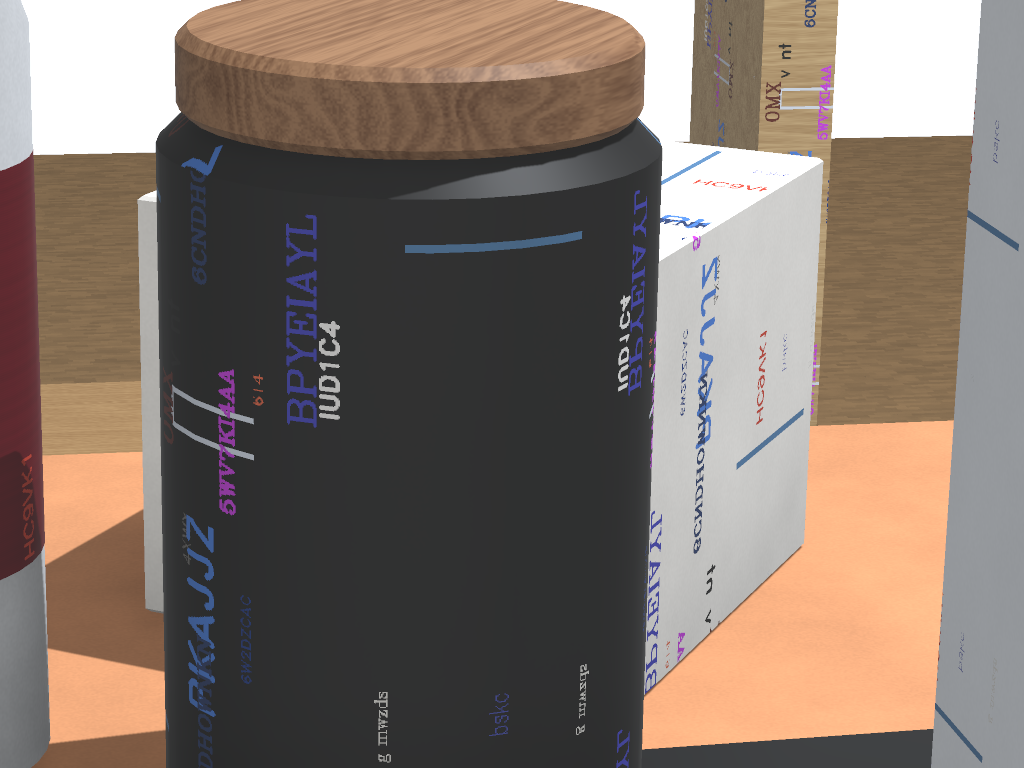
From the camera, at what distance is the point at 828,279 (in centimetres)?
425.5

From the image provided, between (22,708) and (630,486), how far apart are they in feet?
0.411

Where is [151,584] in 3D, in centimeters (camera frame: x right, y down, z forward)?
(-7.7, 4.3, 62.7)

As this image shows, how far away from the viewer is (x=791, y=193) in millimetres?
632

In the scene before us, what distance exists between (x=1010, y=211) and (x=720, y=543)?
0.189 m

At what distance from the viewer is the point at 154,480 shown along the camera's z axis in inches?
24.41

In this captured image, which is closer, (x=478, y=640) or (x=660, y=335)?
(x=478, y=640)

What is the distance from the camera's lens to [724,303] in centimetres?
60.2

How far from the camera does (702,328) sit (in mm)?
591

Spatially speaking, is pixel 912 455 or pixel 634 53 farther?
pixel 912 455

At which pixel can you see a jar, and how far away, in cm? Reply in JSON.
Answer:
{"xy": [406, 385], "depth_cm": 47.4}

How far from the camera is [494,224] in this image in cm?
46.9

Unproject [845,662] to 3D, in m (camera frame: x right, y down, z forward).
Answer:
(0.069, 0.058, 0.610)

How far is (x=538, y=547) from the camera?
19.27 inches

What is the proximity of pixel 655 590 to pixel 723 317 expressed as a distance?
59 mm

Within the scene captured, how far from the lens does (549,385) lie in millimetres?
482

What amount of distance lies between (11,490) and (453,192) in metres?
0.115

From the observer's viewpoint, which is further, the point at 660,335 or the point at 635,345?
the point at 660,335
